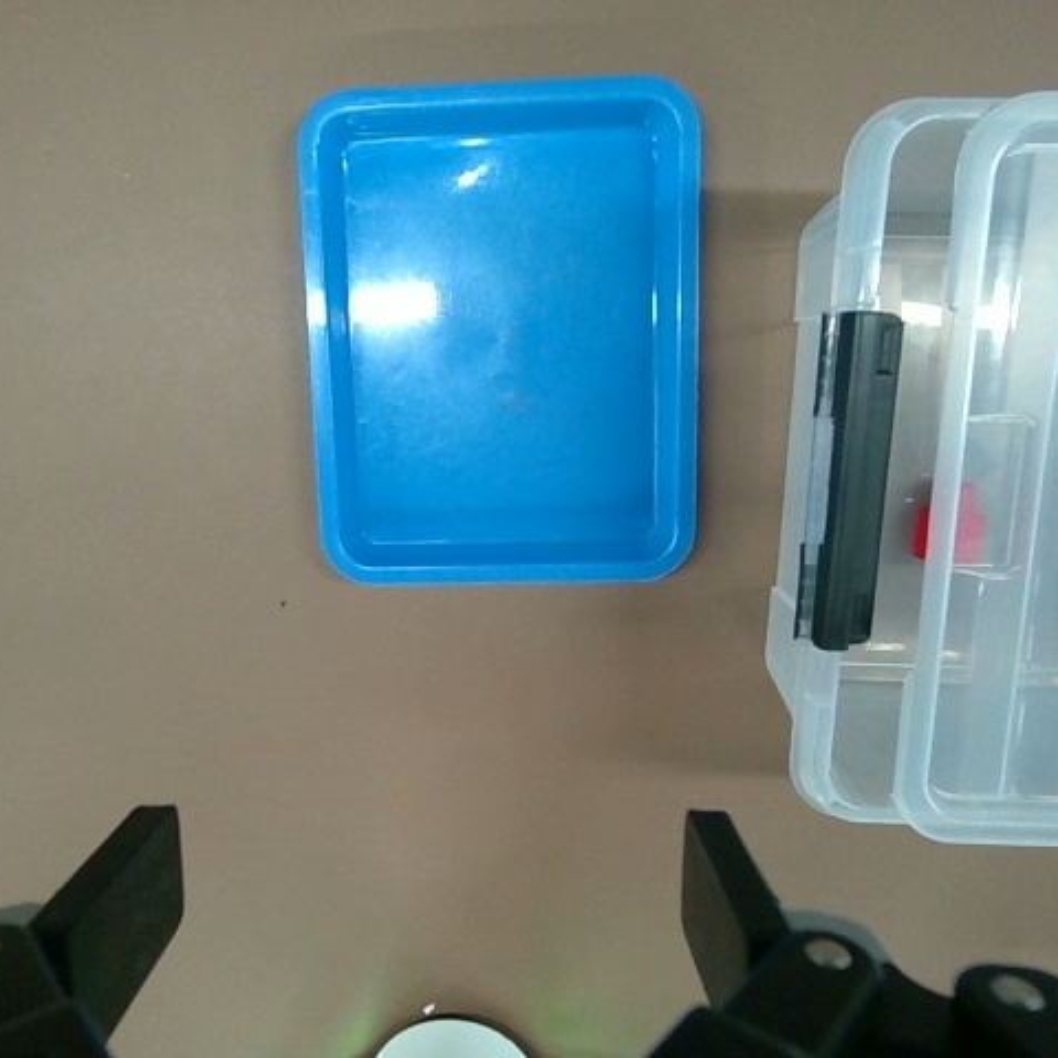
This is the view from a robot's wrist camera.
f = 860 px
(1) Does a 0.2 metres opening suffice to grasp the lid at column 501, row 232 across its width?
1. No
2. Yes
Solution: 1.
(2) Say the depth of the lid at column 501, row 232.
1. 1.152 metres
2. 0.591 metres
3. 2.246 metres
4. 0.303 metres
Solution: 2.
